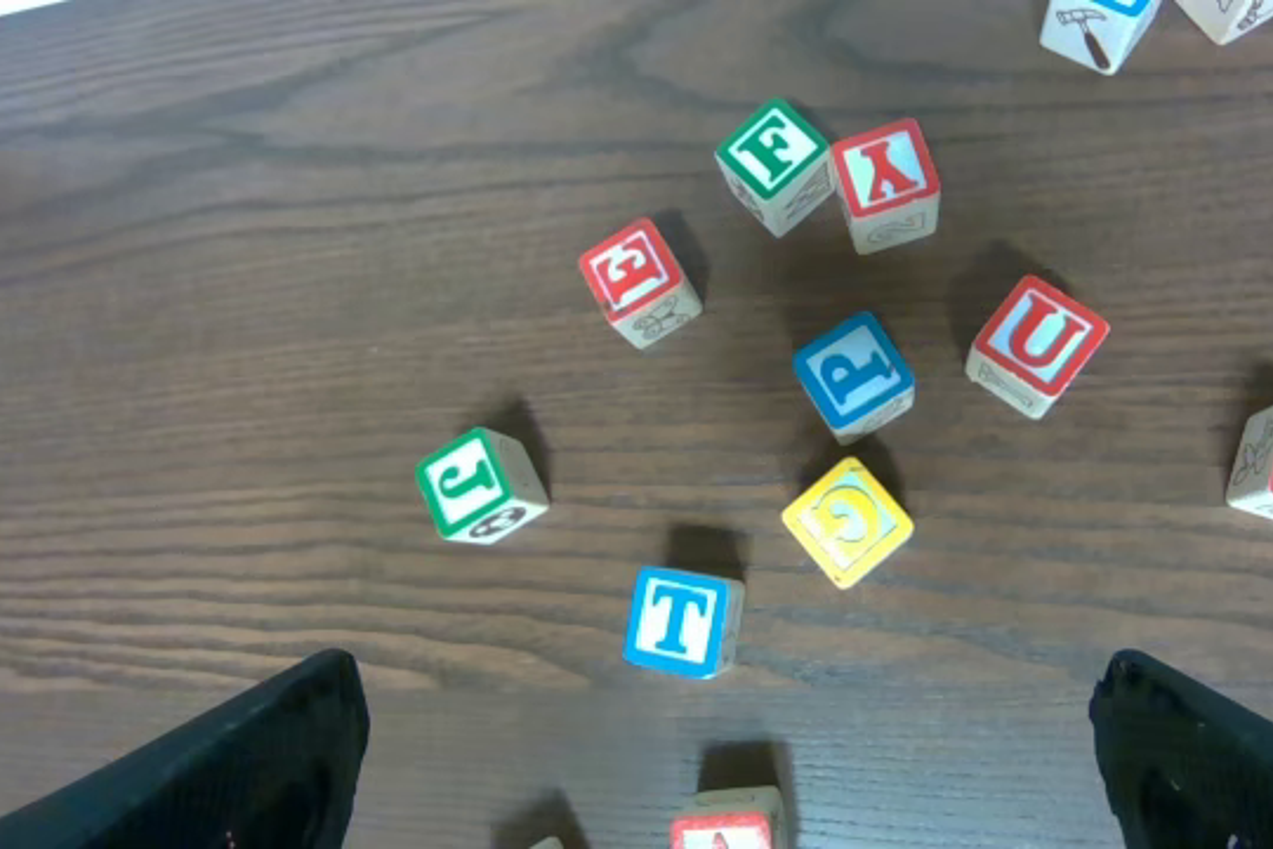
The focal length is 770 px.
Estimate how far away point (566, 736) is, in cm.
26.9
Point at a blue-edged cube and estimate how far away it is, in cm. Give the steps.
Pixel: (854, 376)
Opposite edges: (827, 335), (885, 421)
Apparent size = √((885 − 827)² + (421 − 335)²) = 104 px
Real size ≈ 3.3 cm
Depth = focal length × real size ÷ apparent size = 770 × 3.3 ÷ 104 = 24.4 cm
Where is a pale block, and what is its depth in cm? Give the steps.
Pixel: (1106, 36)
Opposite edges: (1043, 37), (1139, 37)
Apparent size = 1139 − 1043 = 96 px
Real size ≈ 3.3 cm
Depth = focal length × real size ÷ apparent size = 770 × 3.3 ÷ 96 = 26.5 cm
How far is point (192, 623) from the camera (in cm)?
31.2
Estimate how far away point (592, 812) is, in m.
0.26
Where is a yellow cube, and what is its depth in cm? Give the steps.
Pixel: (849, 522)
Opposite edges: (814, 484), (880, 561)
Apparent size = √((880 − 814)² + (561 − 484)²) = 101 px
Real size ≈ 3.0 cm
Depth = focal length × real size ÷ apparent size = 770 × 3.0 ÷ 101 = 22.9 cm
